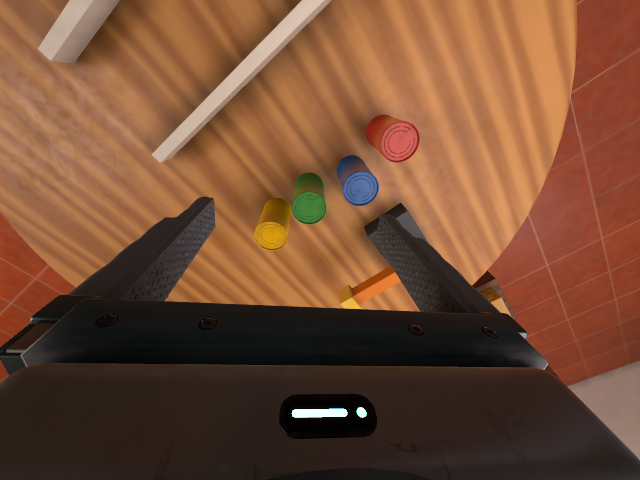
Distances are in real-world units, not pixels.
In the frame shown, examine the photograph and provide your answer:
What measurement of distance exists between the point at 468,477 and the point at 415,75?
1.814 feet

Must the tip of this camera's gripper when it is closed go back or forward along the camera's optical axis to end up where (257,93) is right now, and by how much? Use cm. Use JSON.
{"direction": "forward", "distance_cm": 26.0}

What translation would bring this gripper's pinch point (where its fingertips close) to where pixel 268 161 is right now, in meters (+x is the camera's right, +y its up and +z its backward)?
(-0.088, 0.144, -0.321)

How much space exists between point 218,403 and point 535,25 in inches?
26.09

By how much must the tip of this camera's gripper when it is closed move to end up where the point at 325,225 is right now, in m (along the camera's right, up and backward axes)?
(0.029, 0.018, -0.398)

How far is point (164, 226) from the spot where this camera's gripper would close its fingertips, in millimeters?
96

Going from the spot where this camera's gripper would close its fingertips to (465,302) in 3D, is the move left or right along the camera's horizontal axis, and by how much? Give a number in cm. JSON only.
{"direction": "right", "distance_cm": 7.9}

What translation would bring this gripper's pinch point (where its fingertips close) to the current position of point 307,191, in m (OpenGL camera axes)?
(-0.005, 0.067, -0.236)

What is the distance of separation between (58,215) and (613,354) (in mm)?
3577

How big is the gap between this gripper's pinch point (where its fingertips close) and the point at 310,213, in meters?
0.257

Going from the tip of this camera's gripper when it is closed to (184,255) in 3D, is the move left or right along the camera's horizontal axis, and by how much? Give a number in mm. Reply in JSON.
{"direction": "left", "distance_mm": 58}

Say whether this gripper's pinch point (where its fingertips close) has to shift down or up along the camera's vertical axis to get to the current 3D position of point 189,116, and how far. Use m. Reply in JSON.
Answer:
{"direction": "up", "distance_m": 0.194}

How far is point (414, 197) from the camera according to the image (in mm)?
578

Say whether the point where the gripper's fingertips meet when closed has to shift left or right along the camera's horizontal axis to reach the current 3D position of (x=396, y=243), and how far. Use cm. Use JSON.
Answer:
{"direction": "right", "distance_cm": 6.8}

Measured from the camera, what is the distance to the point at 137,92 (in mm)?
460

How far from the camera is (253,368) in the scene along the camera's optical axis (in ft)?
0.191

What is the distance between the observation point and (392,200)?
0.580m

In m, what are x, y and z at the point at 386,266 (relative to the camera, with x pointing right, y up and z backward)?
(0.172, -0.068, -0.671)

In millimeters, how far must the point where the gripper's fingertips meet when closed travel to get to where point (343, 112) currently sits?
364

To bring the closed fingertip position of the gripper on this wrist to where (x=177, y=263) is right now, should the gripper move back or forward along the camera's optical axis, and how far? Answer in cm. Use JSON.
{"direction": "back", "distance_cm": 7.3}
